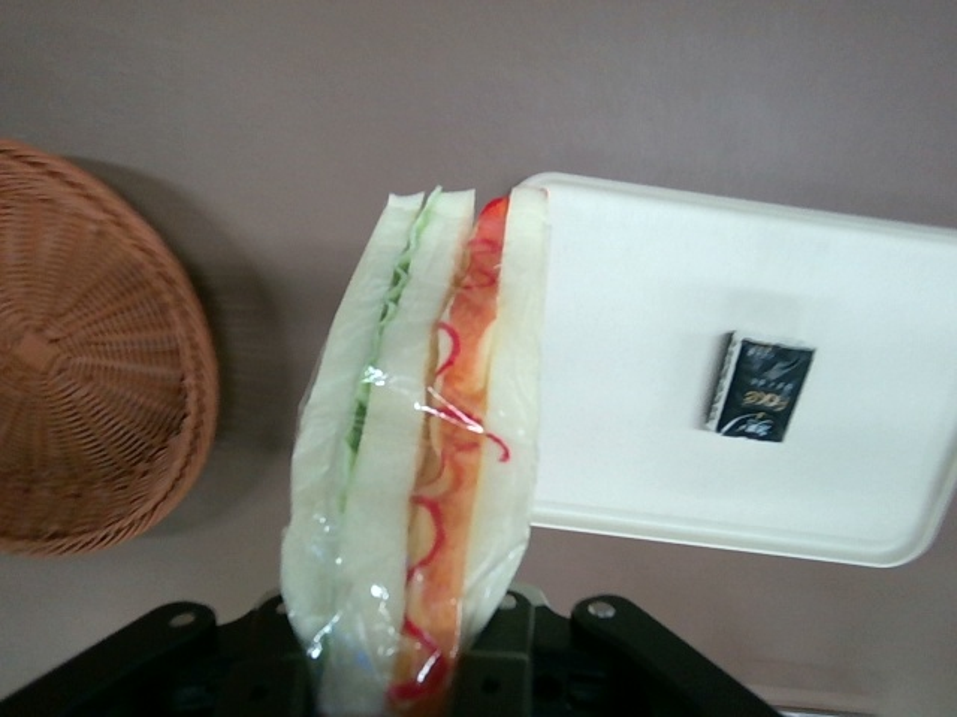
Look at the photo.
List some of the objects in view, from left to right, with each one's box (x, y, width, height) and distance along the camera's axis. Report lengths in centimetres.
brown wicker basket: [0, 140, 218, 416], 43.0 cm
white tray: [525, 175, 432, 391], 42.0 cm
small black box: [706, 332, 107, 110], 41.3 cm

